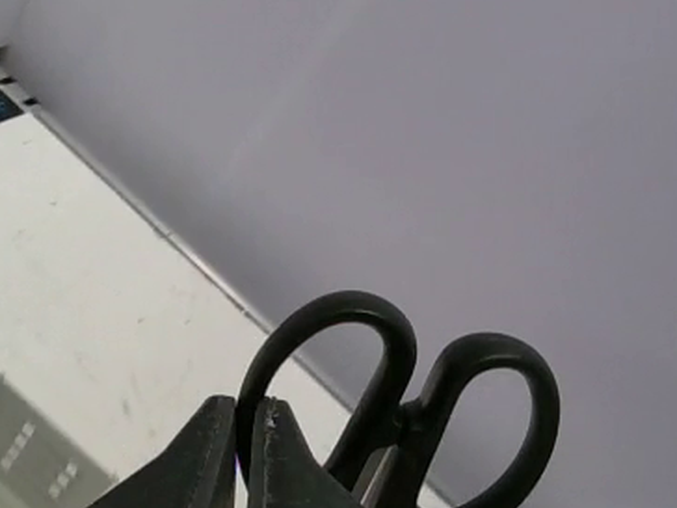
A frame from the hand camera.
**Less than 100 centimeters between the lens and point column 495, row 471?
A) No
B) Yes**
B

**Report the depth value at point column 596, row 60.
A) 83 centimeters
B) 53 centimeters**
B

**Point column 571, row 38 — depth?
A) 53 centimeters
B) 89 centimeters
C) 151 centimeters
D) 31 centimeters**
A

